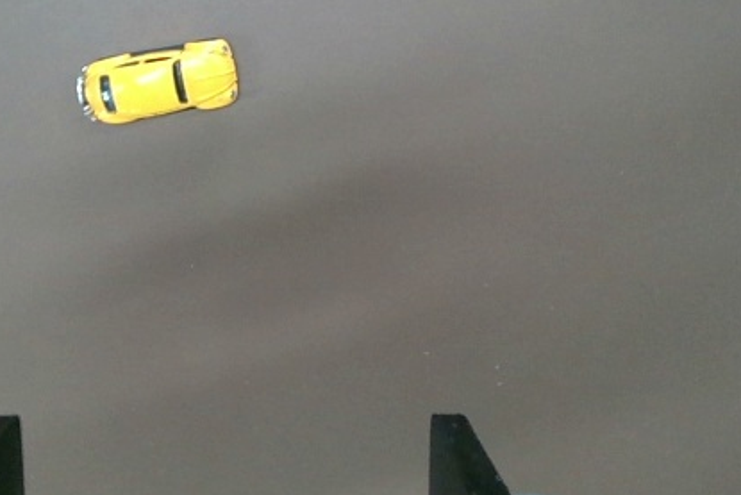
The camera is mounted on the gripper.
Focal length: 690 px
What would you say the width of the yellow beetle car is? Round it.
4 centimetres.
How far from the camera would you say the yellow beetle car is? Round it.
47 centimetres.
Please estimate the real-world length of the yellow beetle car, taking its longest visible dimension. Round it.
11 centimetres.
